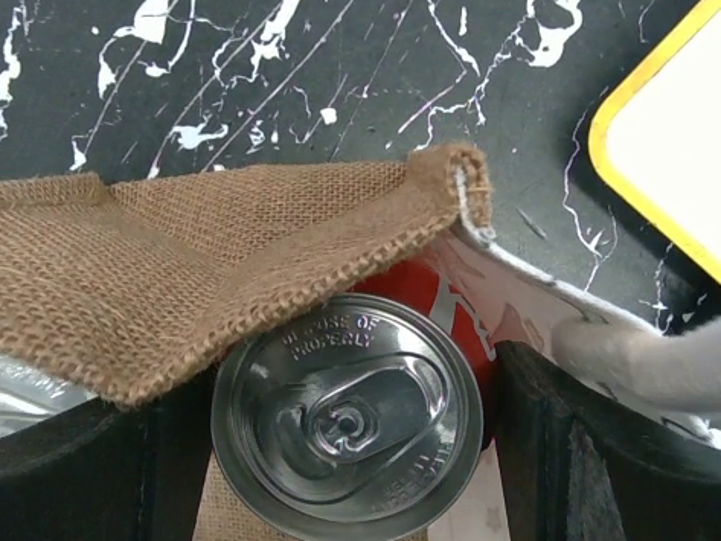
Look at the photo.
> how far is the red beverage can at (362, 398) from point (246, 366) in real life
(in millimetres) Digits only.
25
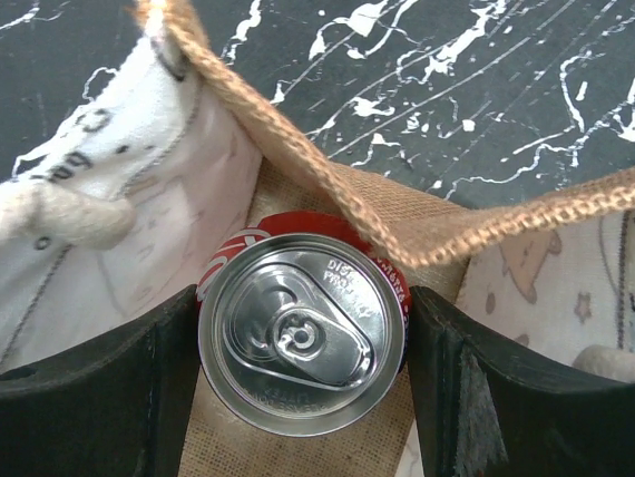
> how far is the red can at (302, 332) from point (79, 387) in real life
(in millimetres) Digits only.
54
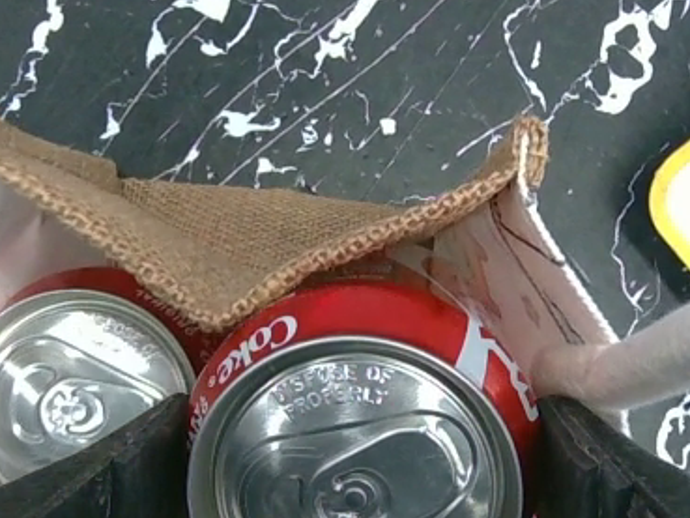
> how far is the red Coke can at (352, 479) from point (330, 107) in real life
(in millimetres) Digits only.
195
